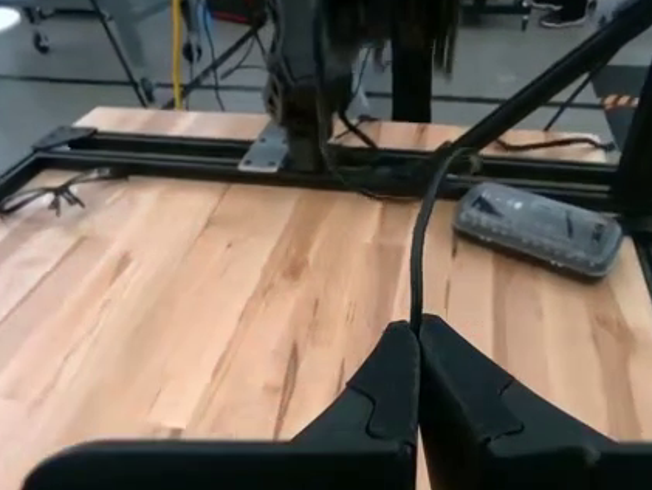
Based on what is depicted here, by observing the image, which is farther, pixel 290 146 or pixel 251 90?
pixel 251 90

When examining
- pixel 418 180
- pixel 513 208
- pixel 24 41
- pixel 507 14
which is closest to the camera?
pixel 513 208

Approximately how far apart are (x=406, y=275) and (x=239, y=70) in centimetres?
278.7

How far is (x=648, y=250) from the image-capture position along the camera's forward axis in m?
0.493

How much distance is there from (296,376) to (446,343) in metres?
0.343

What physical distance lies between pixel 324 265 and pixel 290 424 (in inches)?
7.07

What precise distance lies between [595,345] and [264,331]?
291 millimetres

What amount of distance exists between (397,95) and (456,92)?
1.698 meters

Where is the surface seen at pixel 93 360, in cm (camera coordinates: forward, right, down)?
(44.9, -20.2, 10.1)

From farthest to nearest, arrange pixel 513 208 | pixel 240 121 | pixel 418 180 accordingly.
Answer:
1. pixel 240 121
2. pixel 418 180
3. pixel 513 208

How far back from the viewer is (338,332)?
1.470 feet

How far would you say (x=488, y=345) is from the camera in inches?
16.60

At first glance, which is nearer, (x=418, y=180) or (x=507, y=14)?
(x=418, y=180)

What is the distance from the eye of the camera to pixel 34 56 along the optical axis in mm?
3482

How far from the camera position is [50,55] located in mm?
3496

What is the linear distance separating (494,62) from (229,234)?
2.702m

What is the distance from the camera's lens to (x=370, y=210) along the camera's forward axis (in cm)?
58.6

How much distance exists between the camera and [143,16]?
2.877 meters

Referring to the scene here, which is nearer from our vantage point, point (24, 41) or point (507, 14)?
point (507, 14)

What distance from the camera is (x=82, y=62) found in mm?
3336

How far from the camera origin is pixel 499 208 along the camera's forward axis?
0.517m

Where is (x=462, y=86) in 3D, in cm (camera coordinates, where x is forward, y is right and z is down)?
(260.6, 71.9, -83.4)

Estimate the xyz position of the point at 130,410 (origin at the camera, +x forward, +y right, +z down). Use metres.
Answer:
(0.406, -0.154, 0.131)
